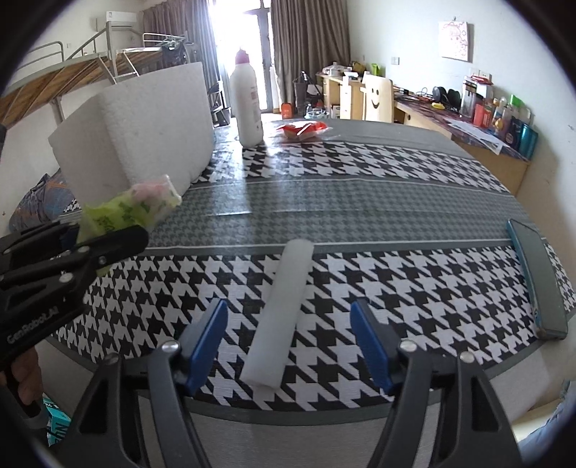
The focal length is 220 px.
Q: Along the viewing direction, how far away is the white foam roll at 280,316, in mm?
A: around 131 mm
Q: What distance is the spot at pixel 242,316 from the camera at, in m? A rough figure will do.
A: around 0.14 m
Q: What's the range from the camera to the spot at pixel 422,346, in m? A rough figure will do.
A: around 0.11 m
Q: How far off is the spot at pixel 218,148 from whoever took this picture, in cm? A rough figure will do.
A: around 35 cm
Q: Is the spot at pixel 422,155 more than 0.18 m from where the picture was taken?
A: yes
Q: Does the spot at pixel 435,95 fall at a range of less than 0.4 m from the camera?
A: no
